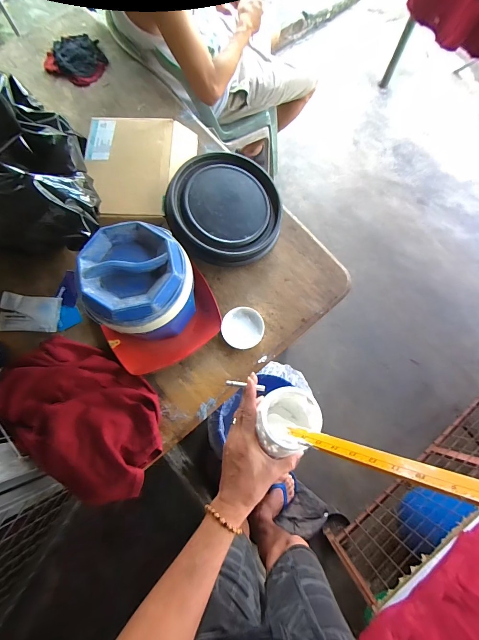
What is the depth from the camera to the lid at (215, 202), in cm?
71.0
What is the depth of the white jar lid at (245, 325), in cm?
68.6
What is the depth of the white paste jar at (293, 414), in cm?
48.7
